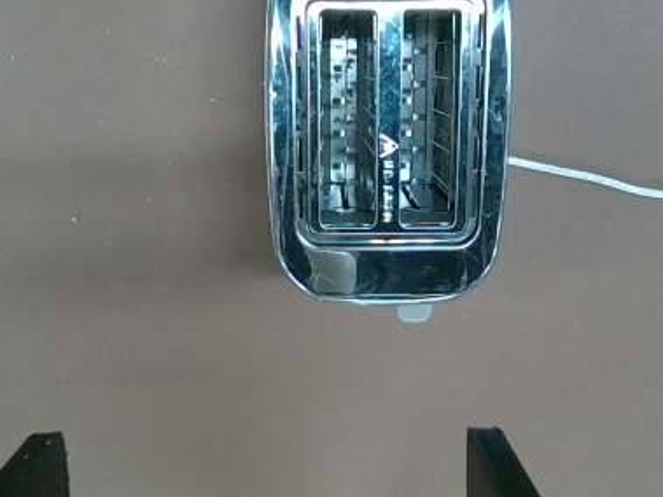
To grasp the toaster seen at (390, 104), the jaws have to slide right.
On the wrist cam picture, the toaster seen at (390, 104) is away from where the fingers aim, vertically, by 9 centimetres up.
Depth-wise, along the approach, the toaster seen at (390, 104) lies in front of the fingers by 28 centimetres.
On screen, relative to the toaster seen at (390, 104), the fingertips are lower.
